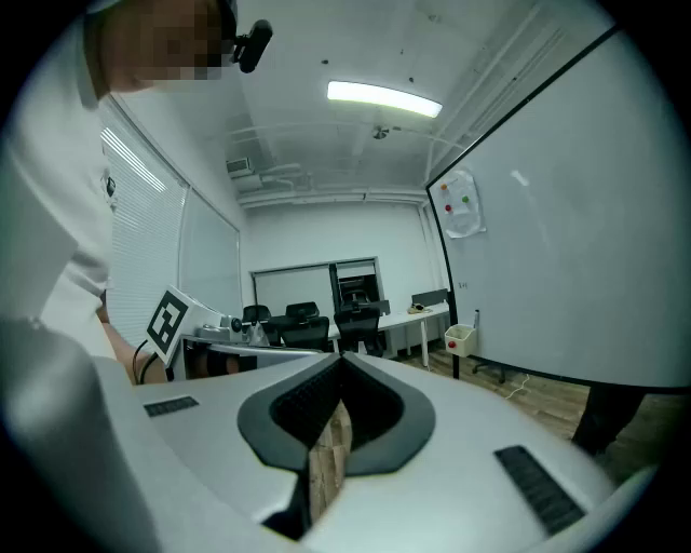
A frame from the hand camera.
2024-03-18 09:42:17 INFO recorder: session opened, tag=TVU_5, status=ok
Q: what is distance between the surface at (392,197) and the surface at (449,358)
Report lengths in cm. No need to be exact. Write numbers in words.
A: Two hundred eighty-five centimetres.
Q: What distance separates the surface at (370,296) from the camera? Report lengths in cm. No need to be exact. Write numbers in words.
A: Two hundred eighty-seven centimetres.
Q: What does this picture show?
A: It is a fisheye view from a gripper in a white office-like room, with a person at the left, a large whiteboard at the right, and desks and black chairs in the background.
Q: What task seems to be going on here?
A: No clear task can be seen; the gripper isn't visibly holding anything, and a person is standing beside it.
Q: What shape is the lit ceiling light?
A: It is a long, narrow rectangle that looks slightly curved through the lens.
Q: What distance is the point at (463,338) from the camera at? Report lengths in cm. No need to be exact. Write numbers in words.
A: Sixty centimetres.
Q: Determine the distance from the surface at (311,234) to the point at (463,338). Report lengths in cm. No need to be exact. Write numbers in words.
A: Two hundred fifty-five centimetres.
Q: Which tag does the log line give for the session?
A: TVU_5
